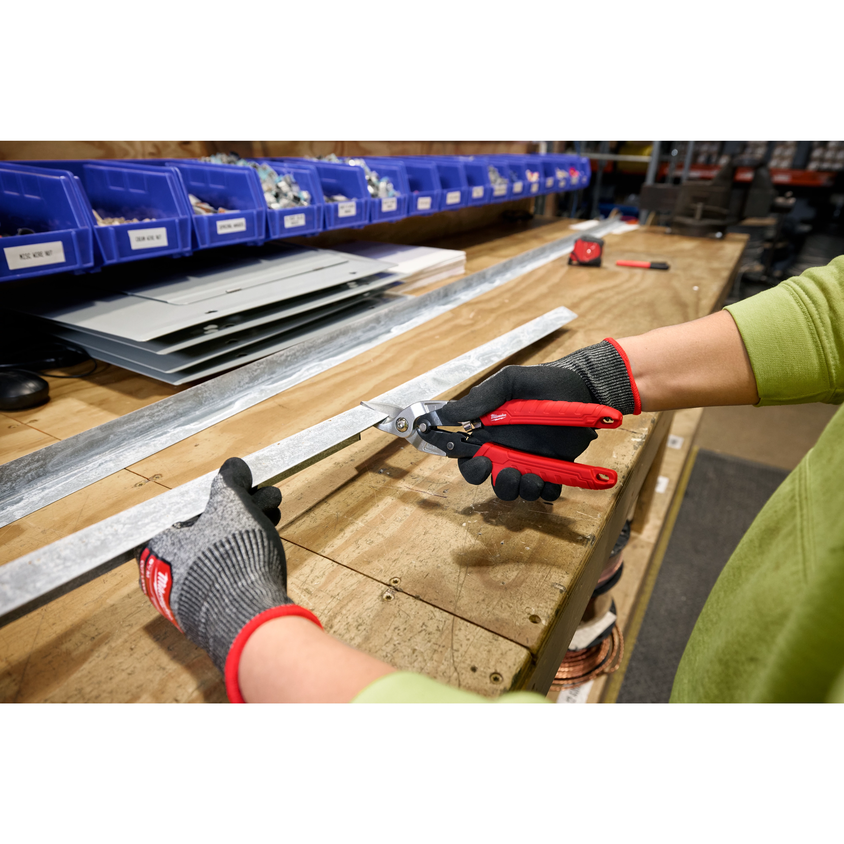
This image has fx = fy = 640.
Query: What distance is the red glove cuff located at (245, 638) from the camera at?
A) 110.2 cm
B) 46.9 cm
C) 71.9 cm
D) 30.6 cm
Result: B) 46.9 cm
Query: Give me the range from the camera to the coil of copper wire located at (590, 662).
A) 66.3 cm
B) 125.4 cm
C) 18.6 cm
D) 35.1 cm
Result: B) 125.4 cm
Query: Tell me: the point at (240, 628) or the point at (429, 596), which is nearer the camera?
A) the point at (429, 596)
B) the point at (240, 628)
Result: B) the point at (240, 628)
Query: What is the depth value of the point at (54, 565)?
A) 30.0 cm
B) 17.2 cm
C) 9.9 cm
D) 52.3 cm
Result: D) 52.3 cm
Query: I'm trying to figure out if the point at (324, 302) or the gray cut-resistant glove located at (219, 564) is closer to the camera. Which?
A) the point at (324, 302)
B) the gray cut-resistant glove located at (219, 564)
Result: B) the gray cut-resistant glove located at (219, 564)
